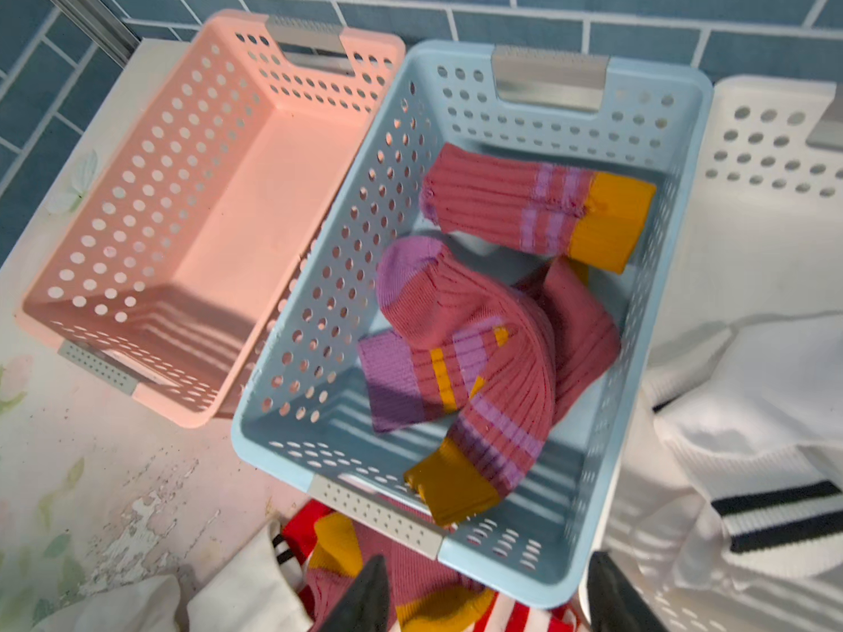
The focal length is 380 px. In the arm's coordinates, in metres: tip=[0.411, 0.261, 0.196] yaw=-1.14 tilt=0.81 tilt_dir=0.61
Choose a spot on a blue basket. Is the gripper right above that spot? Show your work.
Blue basket: at (340, 265)
Where the gripper would land: (527, 521)
Offset right in the picture: about -0.121 m
Offset up in the picture: about 0.157 m
Picture right, in the arm's axes = (cos(yaw), sin(yaw)) = (cos(-1.14), sin(-1.14)) = (0.418, -0.909)
Picture up, in the arm's axes = (-sin(yaw), cos(yaw)) = (0.909, 0.418)
Move = offset right * picture right + offset up * picture up = -0.121 * (0.418, -0.909) + 0.157 * (0.909, 0.418) = (0.092, 0.176) m
New position = tip + move = (0.411, 0.261) + (0.092, 0.176) = (0.503, 0.437) m
Distance to move = sqrt(0.092^2 + 0.176^2) = 0.199 m
Lined up (within 0.02 m)? 0.199 >= 0.02, so no
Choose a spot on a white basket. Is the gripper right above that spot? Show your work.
White basket: at (811, 246)
Where the gripper would land: (527, 521)
Offset right in the picture: about 0.209 m
Offset up in the picture: about 0.176 m
Picture right, in the arm's axes = (cos(yaw), sin(yaw)) = (cos(-1.14), sin(-1.14)) = (0.418, -0.909)
Picture up, in the arm's axes = (-sin(yaw), cos(yaw)) = (0.909, 0.418)
Move = offset right * picture right + offset up * picture up = 0.209 * (0.418, -0.909) + 0.176 * (0.909, 0.418) = (0.247, -0.116) m
New position = tip + move = (0.411, 0.261) + (0.247, -0.116) = (0.658, 0.145) m
Distance to move = sqrt(0.247^2 + (-0.116)^2) = 0.273 m
Lined up (within 0.02 m)? 0.273 >= 0.02, so no
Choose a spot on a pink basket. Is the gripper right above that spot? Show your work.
Pink basket: at (194, 235)
Where the gripper would land: (527, 521)
Offset right in the picture: about -0.316 m
Offset up in the picture: about 0.237 m
Picture right, in the arm's axes = (cos(yaw), sin(yaw)) = (cos(-1.14), sin(-1.14)) = (0.418, -0.909)
Picture up, in the arm's axes = (-sin(yaw), cos(yaw)) = (0.909, 0.418)
Move = offset right * picture right + offset up * picture up = -0.316 * (0.418, -0.909) + 0.237 * (0.909, 0.418) = (0.083, 0.386) m
New position = tip + move = (0.411, 0.261) + (0.083, 0.386) = (0.494, 0.647) m
Distance to move = sqrt(0.083^2 + 0.386^2) = 0.395 m
Lined up (within 0.02 m)? 0.395 >= 0.02, so no
